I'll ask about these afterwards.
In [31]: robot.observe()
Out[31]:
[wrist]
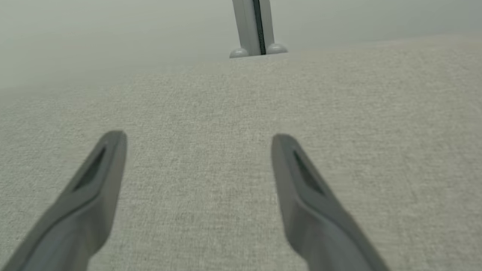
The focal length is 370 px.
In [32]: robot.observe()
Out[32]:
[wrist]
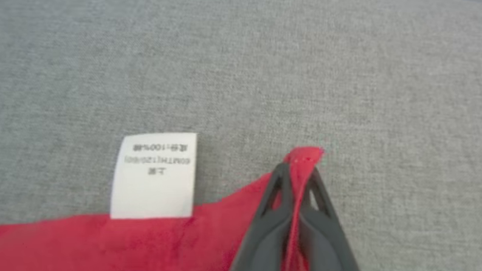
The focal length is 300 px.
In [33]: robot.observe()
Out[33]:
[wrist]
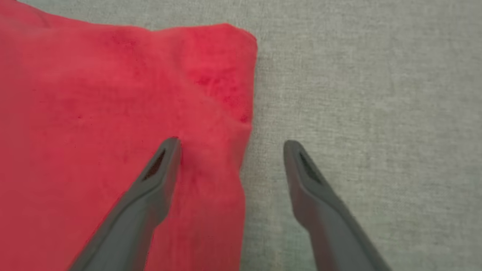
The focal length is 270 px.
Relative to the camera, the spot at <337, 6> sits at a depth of 163 mm.
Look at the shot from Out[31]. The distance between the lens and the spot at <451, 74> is 310 mm.
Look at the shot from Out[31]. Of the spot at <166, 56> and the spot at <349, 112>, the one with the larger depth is the spot at <166, 56>.
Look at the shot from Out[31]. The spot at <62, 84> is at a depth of 442 mm.
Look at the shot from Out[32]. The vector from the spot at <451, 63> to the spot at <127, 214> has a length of 164 mm.
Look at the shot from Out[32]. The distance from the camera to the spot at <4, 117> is 144 mm.
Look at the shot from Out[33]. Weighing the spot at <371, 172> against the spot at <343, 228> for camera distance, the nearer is the spot at <343, 228>.
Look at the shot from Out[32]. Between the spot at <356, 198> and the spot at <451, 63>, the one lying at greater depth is the spot at <451, 63>.
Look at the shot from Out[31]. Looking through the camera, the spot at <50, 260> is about 64 mm away.
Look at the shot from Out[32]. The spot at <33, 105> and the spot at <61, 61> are 25 mm apart.
